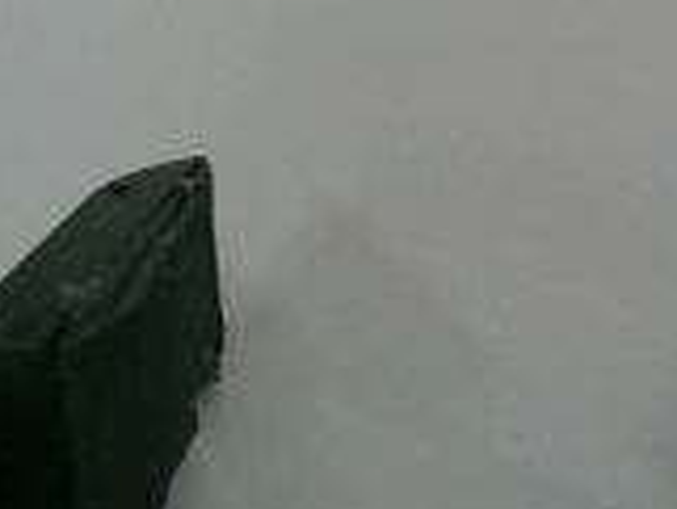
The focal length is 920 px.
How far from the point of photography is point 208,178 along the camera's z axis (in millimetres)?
93

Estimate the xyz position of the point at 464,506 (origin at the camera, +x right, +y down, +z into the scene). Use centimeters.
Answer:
(1.5, 2.8, 10.5)

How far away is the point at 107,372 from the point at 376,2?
0.268 feet

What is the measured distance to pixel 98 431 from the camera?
7.0cm

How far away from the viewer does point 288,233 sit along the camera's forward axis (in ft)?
0.398

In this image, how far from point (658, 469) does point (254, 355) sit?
4.9 cm

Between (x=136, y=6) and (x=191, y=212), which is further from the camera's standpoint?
(x=136, y=6)

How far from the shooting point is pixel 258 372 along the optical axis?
0.375 ft

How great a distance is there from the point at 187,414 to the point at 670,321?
0.059 meters

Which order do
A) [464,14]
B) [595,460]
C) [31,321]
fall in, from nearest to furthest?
[31,321] < [595,460] < [464,14]

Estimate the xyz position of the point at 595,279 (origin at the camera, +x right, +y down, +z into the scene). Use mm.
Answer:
(32, 3, 113)

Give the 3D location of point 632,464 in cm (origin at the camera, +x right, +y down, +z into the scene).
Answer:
(3.4, 2.4, 10.4)

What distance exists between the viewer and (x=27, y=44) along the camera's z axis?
0.138 m

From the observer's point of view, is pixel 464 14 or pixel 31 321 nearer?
pixel 31 321

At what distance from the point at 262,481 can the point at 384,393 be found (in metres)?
0.017

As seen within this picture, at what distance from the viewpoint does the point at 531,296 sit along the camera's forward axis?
113mm

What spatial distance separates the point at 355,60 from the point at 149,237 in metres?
0.061

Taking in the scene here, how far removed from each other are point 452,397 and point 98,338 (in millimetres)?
52

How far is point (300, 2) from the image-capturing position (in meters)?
0.136

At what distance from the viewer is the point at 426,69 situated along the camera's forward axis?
0.128 meters

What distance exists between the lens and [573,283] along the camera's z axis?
0.372ft

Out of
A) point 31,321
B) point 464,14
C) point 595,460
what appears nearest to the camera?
point 31,321
